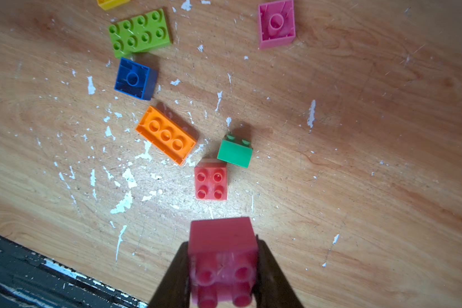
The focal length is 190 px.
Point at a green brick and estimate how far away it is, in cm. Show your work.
Position in the image: (235, 152)
Edge pixels: (220, 144), (251, 155)
Size in the image = sqrt((251 - 220)^2 + (155 - 144)^2) = 33 px
True size: about 3.2 cm
Depth = focal length * true size / size in the image = 190 * 3.2 / 33 = 18.4 cm
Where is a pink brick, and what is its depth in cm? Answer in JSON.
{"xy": [222, 259], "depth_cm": 8.1}
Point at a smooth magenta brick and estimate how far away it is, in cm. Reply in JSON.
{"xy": [221, 233], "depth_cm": 8.9}
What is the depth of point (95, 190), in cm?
23.8
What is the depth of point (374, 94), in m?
0.198
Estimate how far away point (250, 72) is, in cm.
20.5
